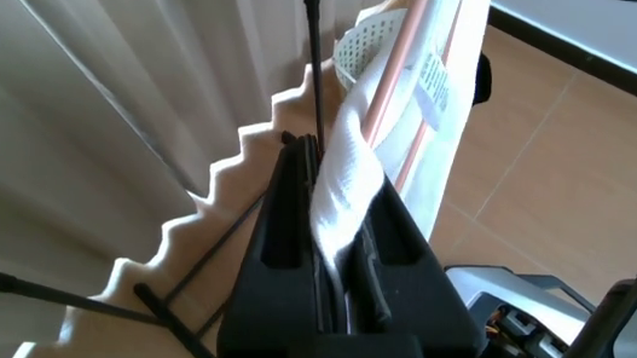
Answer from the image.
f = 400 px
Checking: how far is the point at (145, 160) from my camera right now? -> The camera is 104.3 cm from the point at (145, 160).
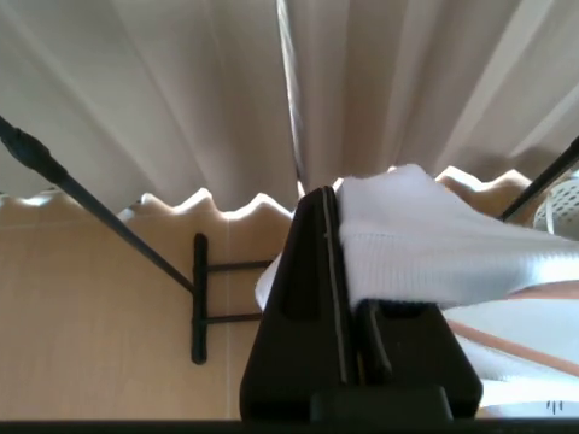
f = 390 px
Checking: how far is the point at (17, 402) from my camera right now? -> The camera is 113.9 cm from the point at (17, 402).
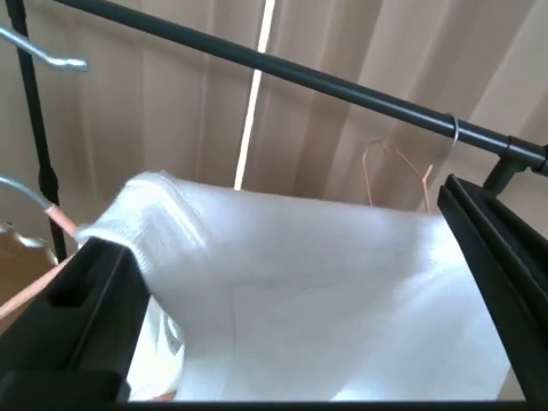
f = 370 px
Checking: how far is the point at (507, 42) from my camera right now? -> The camera is 54.3 cm from the point at (507, 42).
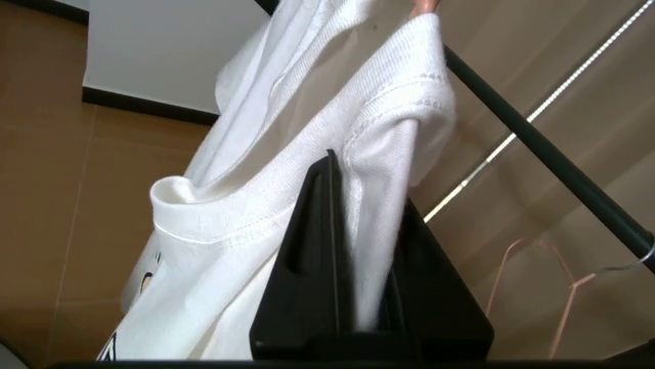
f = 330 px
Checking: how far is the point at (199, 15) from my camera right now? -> The camera is 151.4 cm from the point at (199, 15).
